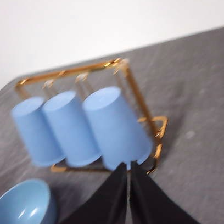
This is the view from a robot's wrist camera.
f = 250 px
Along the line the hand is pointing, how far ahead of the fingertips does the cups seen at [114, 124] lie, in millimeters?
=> 202 mm.
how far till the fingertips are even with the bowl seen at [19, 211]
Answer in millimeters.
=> 227 mm.
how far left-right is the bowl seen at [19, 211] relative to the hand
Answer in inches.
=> Left: 7.2 in.
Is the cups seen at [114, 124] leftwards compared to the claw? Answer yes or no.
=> Yes.
